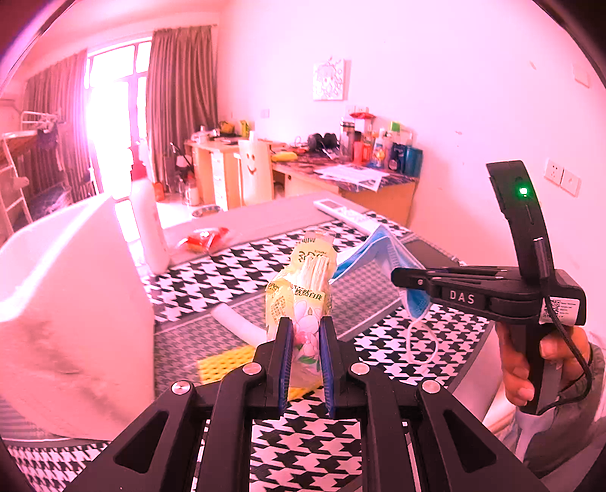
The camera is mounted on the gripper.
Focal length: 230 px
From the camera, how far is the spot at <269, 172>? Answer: The spot at <269, 172> has a depth from the camera of 1.02 metres.
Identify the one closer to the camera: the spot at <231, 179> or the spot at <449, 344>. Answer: Depth-wise, of the spot at <231, 179> and the spot at <449, 344>, the nearer is the spot at <449, 344>.
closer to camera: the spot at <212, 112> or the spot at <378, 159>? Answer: Between the spot at <378, 159> and the spot at <212, 112>, the nearer to the camera turns out to be the spot at <378, 159>.
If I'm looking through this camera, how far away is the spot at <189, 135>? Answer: The camera's distance to the spot at <189, 135> comes out to 2.88 metres.
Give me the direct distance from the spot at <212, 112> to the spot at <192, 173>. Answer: The distance from the spot at <212, 112> to the spot at <192, 173> is 1.22 metres.
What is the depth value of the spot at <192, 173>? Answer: Along the camera's viewing axis, the spot at <192, 173> is 2.61 metres out.
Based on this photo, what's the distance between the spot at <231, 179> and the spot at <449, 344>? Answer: distance from the spot at <231, 179> to the spot at <449, 344> is roughly 1.82 metres
